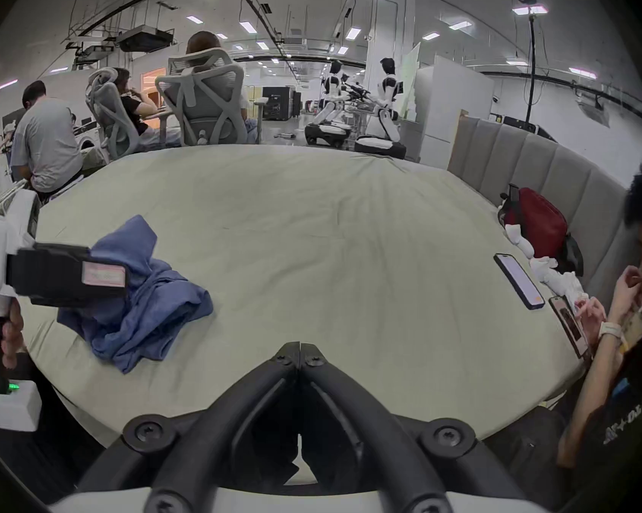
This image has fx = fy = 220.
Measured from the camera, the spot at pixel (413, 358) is 8.3 in away.
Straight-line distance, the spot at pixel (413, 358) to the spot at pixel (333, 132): 147.3 in.
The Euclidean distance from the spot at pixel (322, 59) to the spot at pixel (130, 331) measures 323.2 in.
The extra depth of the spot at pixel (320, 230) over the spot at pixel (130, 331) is 9.5 in.
